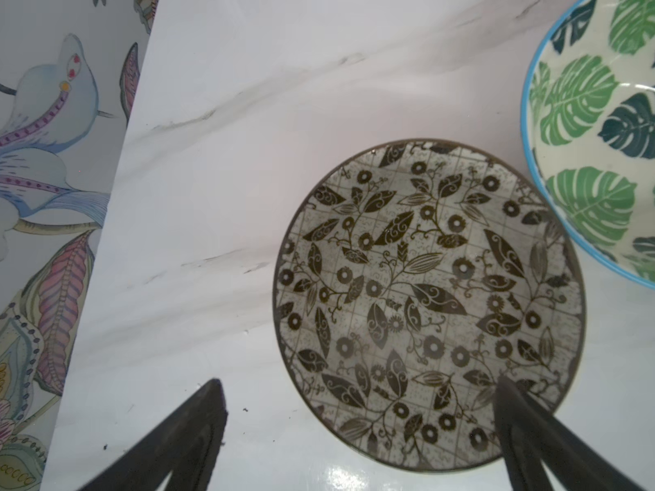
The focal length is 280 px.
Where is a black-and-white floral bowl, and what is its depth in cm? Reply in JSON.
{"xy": [428, 297], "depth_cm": 15.2}
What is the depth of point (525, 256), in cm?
11.8
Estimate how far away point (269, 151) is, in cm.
18.4
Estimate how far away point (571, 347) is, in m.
0.099
